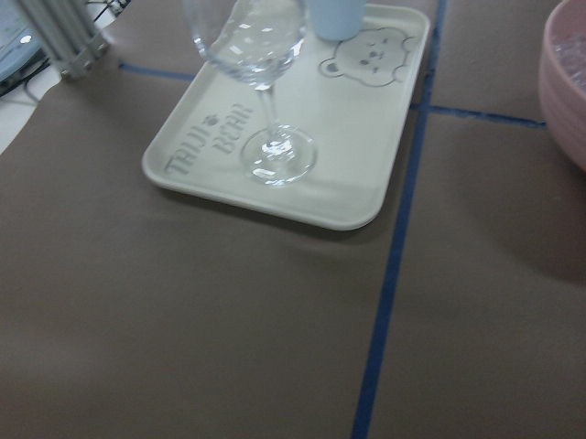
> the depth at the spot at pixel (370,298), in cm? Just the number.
31.5
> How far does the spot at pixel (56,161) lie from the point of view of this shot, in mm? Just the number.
422
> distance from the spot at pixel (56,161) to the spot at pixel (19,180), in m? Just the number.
0.038
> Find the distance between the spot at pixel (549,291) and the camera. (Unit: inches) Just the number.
12.0
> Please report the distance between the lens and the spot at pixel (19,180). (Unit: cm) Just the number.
41.2
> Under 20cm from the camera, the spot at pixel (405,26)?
no
